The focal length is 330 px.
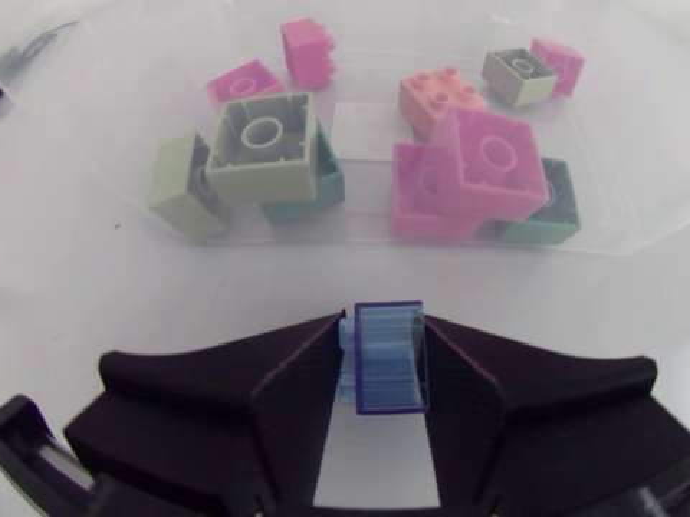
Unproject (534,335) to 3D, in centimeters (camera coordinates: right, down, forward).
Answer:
(7.3, 3.2, 11.1)

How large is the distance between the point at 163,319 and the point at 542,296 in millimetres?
159

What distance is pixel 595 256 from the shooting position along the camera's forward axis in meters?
0.120

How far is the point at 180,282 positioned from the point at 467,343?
0.381ft

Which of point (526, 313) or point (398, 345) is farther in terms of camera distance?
point (526, 313)

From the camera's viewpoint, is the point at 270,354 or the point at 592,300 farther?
the point at 592,300

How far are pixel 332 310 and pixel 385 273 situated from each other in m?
0.025

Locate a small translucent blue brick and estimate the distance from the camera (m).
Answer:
[390,356], 0.091 m

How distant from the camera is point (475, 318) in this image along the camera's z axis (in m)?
0.116

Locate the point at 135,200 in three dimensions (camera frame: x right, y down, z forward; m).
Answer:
(-0.113, -0.028, 0.147)

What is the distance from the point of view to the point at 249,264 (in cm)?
12.9

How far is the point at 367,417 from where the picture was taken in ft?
0.346

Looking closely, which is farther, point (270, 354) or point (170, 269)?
point (170, 269)

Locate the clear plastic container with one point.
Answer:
(679, 158)

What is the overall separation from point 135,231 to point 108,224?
24mm

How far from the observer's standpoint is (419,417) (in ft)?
0.340

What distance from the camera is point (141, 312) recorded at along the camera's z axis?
124 mm

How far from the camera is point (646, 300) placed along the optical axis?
0.108 m

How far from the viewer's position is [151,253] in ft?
0.442
